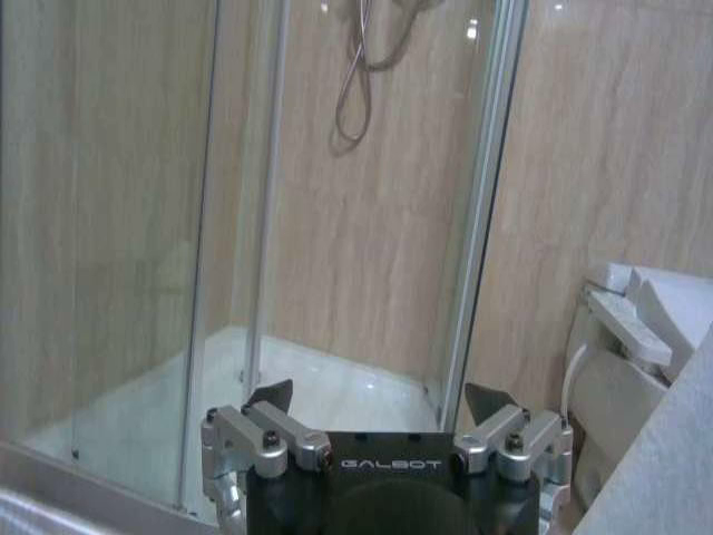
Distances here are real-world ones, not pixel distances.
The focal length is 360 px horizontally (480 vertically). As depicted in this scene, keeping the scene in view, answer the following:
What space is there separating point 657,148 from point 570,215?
0.303 m

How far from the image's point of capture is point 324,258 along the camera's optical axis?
135.0cm

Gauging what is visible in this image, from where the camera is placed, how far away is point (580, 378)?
42.77 inches

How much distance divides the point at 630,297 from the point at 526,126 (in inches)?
20.26

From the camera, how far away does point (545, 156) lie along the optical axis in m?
1.235

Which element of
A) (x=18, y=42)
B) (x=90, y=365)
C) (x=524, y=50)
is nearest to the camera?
(x=18, y=42)

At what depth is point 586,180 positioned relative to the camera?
122.3cm

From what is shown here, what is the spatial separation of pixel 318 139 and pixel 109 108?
2.371 ft

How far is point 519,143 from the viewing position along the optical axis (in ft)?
4.079

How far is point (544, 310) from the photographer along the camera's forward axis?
126.8 cm

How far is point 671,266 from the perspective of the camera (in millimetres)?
1202

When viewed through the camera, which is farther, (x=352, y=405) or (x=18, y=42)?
(x=352, y=405)

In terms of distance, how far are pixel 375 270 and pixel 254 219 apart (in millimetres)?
776

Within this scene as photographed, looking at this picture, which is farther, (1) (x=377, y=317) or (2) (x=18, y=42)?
(1) (x=377, y=317)

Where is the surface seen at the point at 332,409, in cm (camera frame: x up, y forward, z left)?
(-33.4, 117.1, 9.7)

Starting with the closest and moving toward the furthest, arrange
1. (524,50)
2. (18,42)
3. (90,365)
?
(18,42) < (90,365) < (524,50)

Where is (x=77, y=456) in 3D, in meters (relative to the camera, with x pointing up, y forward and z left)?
(-0.267, 0.695, 0.547)

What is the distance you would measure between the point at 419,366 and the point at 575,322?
1.714ft

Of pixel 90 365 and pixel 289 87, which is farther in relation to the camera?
pixel 289 87

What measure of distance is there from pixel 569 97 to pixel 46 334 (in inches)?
58.62

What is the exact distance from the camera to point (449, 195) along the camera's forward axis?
1.283m

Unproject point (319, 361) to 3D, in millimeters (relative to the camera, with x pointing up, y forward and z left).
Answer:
(-251, 1346, 161)

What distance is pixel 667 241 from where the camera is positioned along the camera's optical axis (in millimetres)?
1200
